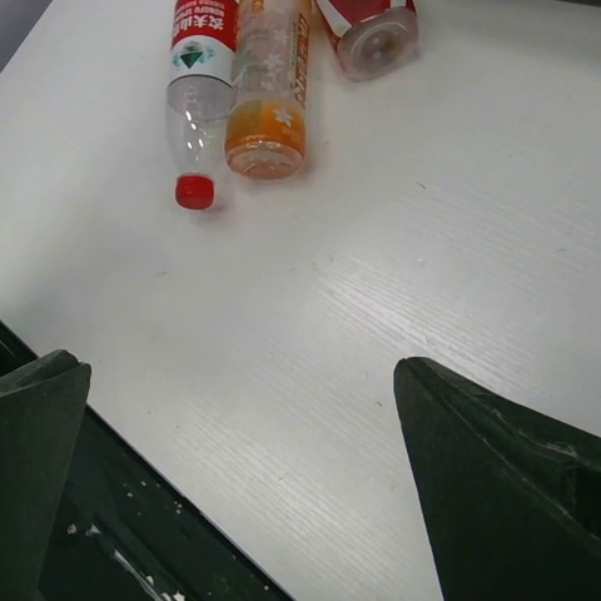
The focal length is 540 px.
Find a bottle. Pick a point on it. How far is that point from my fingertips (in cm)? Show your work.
Where the fingertips would meet: at (238, 364), depth ≈ 14.9 cm
Bottle: at (268, 128), depth ≈ 40.6 cm
Ahead = object depth − fingertip depth = 40.6 − 14.9 = 25.7 cm
Right of the fingertips ≈ 1.8 cm
Down from the fingertips ≈ -14.6 cm
Distance = √(ahead² + right² + down²) = √(25.7² + 1.8² + (-14.6)²) = 29.6 cm
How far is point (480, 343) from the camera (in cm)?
37.2
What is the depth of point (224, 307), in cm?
44.9
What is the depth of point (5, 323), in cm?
52.9
